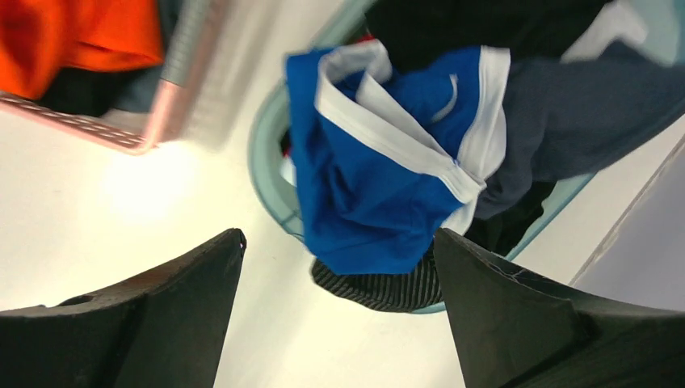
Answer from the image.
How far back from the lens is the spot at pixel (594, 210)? 408 mm
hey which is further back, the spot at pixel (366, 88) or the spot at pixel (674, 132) the spot at pixel (674, 132)
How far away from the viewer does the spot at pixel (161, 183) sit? 361 mm
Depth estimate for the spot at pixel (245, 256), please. 383 mm
